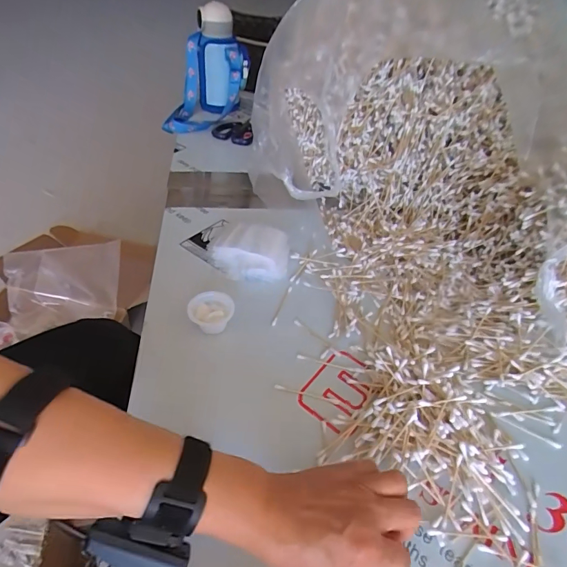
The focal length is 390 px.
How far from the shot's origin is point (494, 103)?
1.995ft

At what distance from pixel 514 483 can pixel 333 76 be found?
0.568 m

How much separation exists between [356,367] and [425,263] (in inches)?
8.10

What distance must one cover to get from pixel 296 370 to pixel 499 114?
1.658 ft

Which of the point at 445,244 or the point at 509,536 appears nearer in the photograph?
the point at 509,536

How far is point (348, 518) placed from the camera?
0.899 ft

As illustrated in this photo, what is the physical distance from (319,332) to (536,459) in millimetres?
256

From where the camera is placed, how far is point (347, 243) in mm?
598

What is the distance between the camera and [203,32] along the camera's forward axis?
0.823 meters

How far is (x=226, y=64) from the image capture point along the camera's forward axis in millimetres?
871

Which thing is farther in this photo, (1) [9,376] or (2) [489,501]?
(2) [489,501]

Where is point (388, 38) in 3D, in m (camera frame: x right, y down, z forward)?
(0.149, -0.347, 0.555)

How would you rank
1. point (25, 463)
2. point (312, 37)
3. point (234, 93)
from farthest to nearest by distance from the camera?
1. point (234, 93)
2. point (312, 37)
3. point (25, 463)

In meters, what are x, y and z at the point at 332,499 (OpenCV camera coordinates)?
(0.036, 0.158, 0.286)

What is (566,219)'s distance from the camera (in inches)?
17.15

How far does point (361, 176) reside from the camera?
628 millimetres

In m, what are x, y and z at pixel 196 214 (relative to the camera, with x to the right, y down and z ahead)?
(-0.142, -0.113, 0.641)

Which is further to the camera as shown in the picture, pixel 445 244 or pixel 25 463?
pixel 445 244

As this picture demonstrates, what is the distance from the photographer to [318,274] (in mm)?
554

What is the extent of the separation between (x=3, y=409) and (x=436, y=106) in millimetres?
624

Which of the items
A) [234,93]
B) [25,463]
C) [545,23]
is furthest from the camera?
[234,93]

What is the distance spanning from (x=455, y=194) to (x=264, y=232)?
12.18 inches

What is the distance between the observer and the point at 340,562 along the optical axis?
0.263 m
